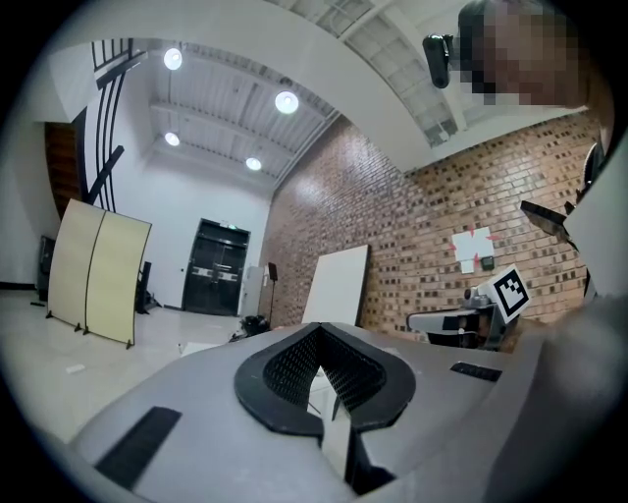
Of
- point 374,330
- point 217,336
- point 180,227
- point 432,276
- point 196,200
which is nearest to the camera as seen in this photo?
point 432,276

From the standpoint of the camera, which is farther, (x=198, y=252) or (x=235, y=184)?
(x=235, y=184)

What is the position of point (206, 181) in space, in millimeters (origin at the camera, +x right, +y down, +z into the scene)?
(-4310, -2693, 4679)

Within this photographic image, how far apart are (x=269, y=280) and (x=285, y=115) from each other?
5015 mm

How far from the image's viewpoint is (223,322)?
12.010 feet

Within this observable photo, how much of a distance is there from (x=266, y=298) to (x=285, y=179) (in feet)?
14.433

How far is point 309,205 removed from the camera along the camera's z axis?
3097 mm

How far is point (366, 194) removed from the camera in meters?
1.835

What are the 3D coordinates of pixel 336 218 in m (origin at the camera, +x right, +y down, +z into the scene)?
(0.291, -0.491, 2.251)

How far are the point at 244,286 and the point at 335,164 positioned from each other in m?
4.422

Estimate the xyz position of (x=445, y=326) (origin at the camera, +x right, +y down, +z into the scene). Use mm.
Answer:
(189, 112, 163)

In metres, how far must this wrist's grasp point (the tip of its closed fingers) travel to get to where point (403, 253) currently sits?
1.421

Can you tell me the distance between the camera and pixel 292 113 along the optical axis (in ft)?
11.382

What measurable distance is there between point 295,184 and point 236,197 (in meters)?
2.906

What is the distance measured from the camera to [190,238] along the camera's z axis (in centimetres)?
422.0

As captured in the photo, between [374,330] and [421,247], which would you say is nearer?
[421,247]

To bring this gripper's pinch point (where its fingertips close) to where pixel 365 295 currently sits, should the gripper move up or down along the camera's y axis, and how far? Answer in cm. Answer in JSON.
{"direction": "down", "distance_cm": 43.2}

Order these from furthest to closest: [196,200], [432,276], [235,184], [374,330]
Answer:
[235,184], [196,200], [374,330], [432,276]

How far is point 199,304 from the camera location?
4111mm

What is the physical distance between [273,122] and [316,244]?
4.405 m

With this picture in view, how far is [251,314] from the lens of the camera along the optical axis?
4233mm

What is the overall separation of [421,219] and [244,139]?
6.062 meters

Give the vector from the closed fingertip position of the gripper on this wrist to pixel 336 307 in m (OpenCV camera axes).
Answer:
(0.197, 0.576, 1.437)

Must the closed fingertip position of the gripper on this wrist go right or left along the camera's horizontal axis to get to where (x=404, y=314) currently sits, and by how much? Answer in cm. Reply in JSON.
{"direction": "right", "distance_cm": 76.0}

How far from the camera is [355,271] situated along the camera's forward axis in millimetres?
1564

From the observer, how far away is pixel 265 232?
582.7 cm

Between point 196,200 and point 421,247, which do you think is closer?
point 421,247
